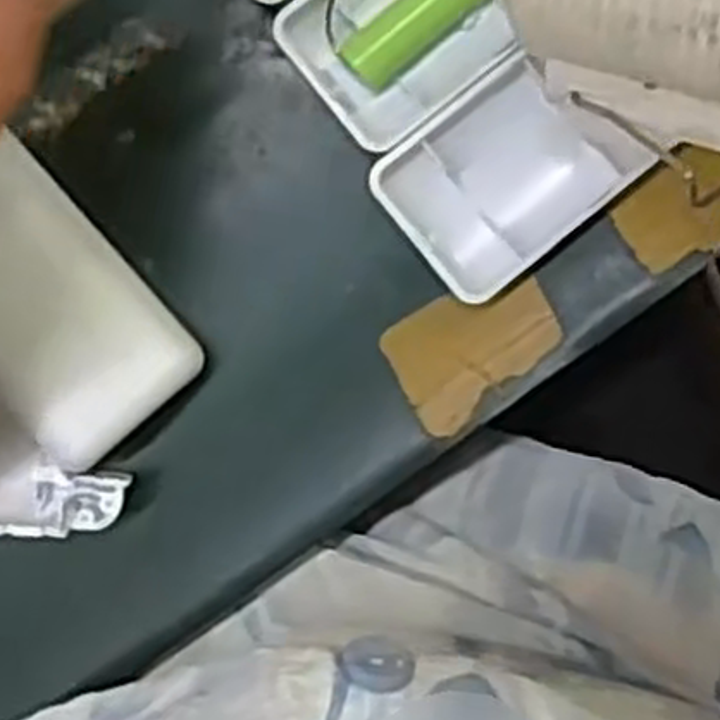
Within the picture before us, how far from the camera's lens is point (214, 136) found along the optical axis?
33.6cm

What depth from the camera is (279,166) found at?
1.101 ft

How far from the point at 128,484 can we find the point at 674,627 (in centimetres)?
16.5

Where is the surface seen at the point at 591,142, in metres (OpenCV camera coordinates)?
(0.061, -0.058, 0.322)

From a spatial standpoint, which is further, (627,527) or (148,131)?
(627,527)

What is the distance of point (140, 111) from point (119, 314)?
5.5cm

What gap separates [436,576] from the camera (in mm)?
358

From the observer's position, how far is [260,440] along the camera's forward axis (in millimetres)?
344

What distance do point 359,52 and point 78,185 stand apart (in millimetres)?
83

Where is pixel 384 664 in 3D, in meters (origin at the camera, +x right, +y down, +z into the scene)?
(0.005, 0.053, 0.231)

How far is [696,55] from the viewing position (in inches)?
9.77

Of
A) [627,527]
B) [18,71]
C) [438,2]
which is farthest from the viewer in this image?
[627,527]

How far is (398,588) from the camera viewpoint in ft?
1.169

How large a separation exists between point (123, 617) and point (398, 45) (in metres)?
0.167

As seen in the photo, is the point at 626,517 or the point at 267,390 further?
the point at 626,517

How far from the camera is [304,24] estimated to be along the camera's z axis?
0.322 m

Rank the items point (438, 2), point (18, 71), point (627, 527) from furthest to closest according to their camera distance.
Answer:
1. point (627, 527)
2. point (438, 2)
3. point (18, 71)

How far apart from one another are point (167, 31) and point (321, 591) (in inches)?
6.28

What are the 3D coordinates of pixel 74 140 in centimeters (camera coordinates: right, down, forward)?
(-7.5, -5.9, 33.6)

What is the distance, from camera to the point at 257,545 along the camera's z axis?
34.7 cm

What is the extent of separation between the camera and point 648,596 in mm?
377

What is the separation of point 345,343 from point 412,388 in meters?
0.022

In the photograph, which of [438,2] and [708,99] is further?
[438,2]
